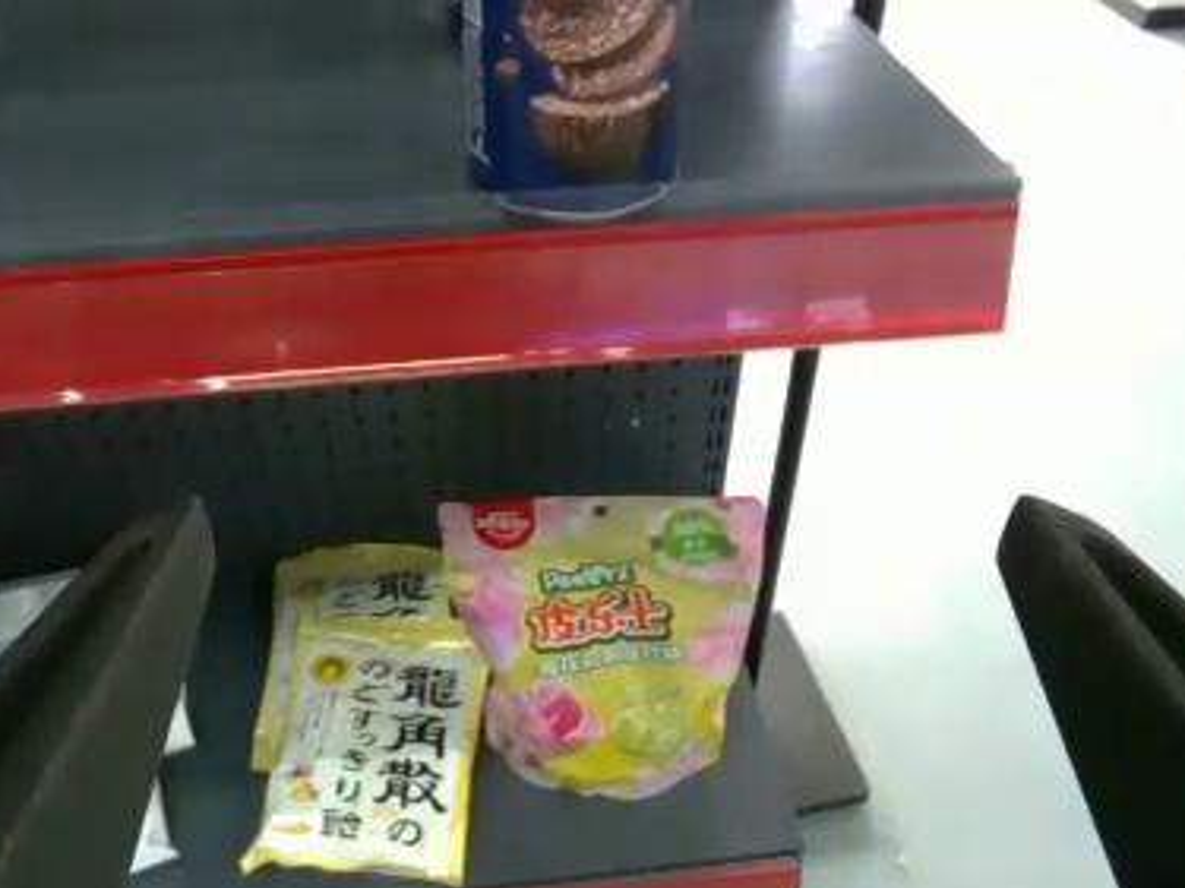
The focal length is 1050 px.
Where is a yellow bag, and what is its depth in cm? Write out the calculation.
Location: (374, 744)
Endpoints: (285, 737), (473, 761)
Apparent size = √((473 - 285)² + (761 - 737)²) = 190 px
Real size ≈ 12.1 cm
Distance from the camera = focal length × real size / apparent size = 1050 × 12.1 / 190 = 66.9 cm
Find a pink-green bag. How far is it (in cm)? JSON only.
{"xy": [605, 633], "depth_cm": 60.1}
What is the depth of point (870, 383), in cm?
184.5
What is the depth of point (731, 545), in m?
0.56
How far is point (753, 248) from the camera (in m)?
0.32
